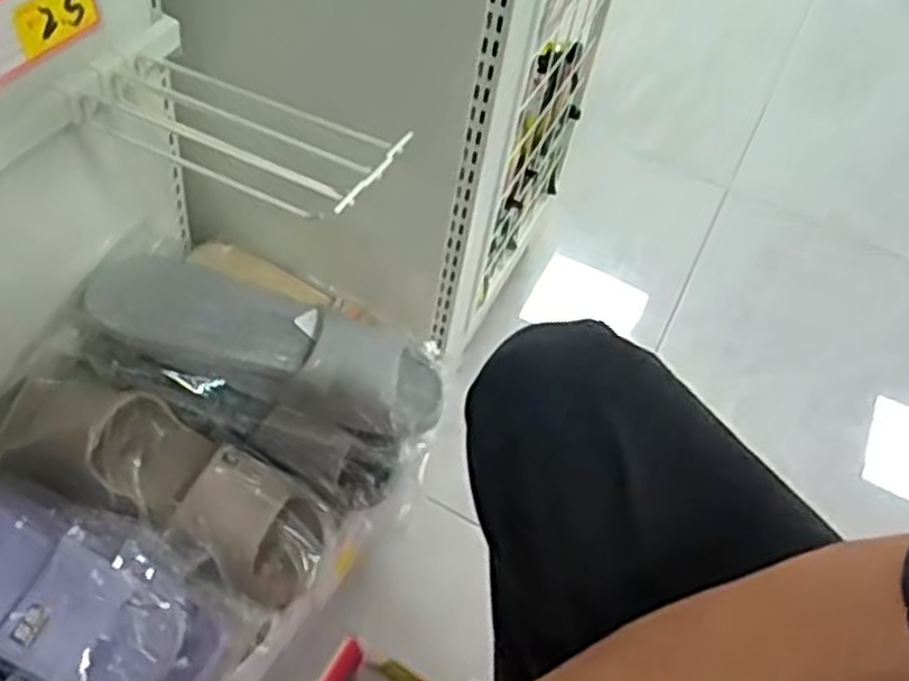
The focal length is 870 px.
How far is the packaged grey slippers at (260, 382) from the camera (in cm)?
91.2
